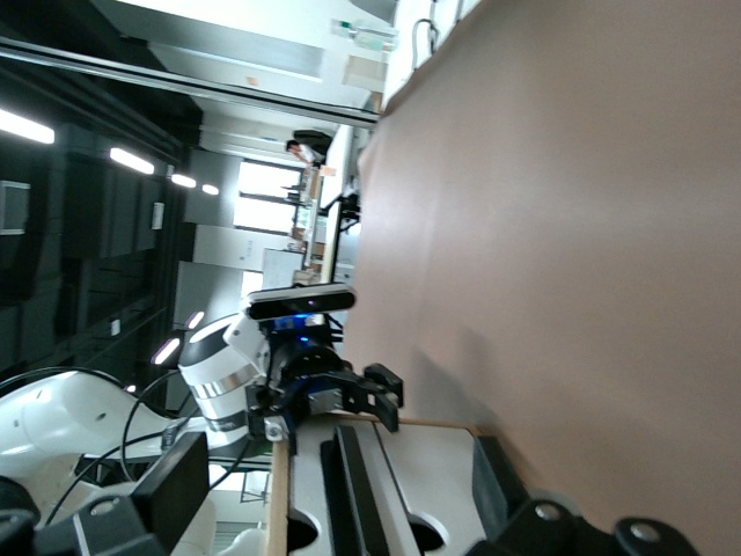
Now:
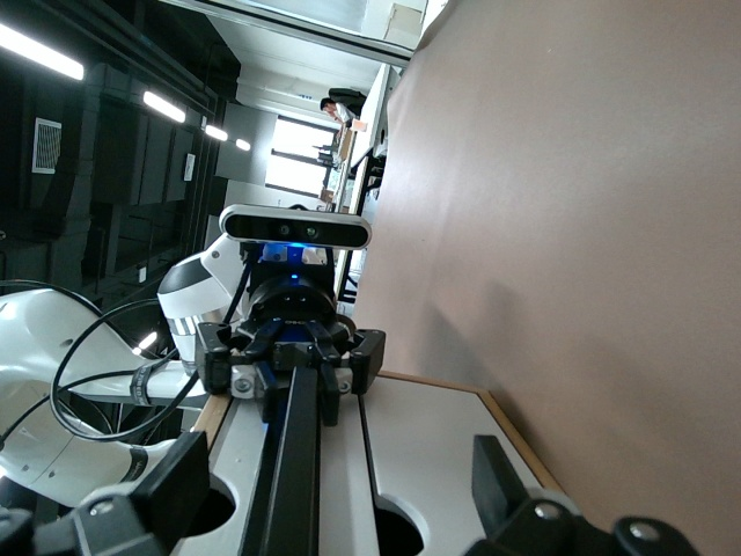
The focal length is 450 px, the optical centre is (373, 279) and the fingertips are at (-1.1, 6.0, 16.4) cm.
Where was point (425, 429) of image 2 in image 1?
[432, 460]
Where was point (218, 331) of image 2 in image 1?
[257, 392]
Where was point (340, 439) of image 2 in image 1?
[374, 474]
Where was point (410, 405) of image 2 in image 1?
[418, 442]
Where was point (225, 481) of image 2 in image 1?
[305, 513]
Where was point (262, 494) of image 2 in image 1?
[338, 520]
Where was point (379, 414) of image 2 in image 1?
[395, 450]
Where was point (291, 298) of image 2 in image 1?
[308, 357]
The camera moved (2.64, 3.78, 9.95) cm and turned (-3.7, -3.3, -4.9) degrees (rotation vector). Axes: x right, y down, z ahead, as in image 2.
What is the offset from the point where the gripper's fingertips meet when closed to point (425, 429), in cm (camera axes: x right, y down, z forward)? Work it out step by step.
Same point in image 1: (432, 460)
Lens distortion: small
With the camera's turn undone = (432, 460) rotated by (3.7, 3.3, 4.9) degrees = (443, 434)
Parallax in x = 443 - 425 = 18 px
Pixels from centre = 443 - 373 = 70 px
Depth = (focal length * move right - pixels from centre * move ahead) / parallax = (450 * 2.64 - 70 * 9.95) / 18 = (1188 - 696.5) / 18 = 491.5 / 18 = 27.3 cm
Right of the camera = (x - centre x) * depth / focal length = (425 - 373) * 27.3 / 450 = 3.2 cm
Down from the camera = (y - centre y) * depth / focal length = (429 - 279) * 27.3 / 450 = 9.1 cm
Offset = (right, down, depth) - fingertips = (3.2, 9.1, 27.3) - (-1.1, 6.0, 16.4) = (4.3, 3.1, 10.9) cm
Between the fingers? no
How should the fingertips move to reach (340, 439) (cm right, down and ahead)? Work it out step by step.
Same point in image 1: (374, 474)
Lens distortion: small
With the camera's turn undone = (374, 474) rotated by (3.7, 3.3, 4.9) degrees = (385, 441)
Parallax in x = 385 - 340 = 45 px
Pixels from centre = 385 - 373 = 12 px
Depth = (focal length * move right - pixels from centre * move ahead) / parallax = (450 * 2.64 - 12 * 9.95) / 45 = (1188 - 119.4) / 45 = 1068.6 / 45 = 23.7 cm
Right of the camera = (x - centre x) * depth / focal length = (340 - 373) * 23.7 / 450 = -1.7 cm
Down from the camera = (y - centre y) * depth / focal length = (439 - 279) * 23.7 / 450 = 8.4 cm
Offset = (right, down, depth) - fingertips = (-1.7, 8.4, 23.7) - (-1.1, 6.0, 16.4) = (-0.6, 2.4, 7.3) cm
Between the fingers? no
